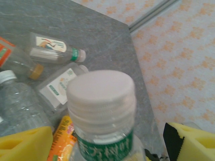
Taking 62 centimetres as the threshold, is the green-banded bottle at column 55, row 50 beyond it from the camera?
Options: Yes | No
No
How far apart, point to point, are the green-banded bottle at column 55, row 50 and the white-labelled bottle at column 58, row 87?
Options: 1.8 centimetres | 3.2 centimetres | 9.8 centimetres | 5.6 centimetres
9.8 centimetres
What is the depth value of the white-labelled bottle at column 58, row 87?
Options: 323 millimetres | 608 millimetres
323 millimetres
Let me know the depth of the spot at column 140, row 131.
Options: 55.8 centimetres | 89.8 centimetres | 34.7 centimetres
55.8 centimetres
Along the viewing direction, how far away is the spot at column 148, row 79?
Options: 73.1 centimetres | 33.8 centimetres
73.1 centimetres
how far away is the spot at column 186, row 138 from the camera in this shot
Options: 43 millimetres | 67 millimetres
67 millimetres
